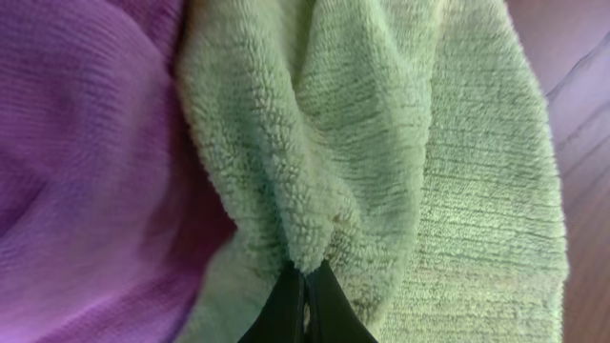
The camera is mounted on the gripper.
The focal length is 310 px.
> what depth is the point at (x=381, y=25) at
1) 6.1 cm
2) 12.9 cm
2
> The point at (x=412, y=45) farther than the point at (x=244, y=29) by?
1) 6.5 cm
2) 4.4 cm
2
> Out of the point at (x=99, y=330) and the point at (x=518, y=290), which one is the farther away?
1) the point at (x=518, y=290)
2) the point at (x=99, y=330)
1
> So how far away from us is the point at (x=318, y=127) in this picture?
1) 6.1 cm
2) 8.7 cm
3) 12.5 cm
3
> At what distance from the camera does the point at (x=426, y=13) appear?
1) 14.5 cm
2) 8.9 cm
1
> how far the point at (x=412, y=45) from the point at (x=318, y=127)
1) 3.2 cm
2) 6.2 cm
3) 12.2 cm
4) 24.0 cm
2
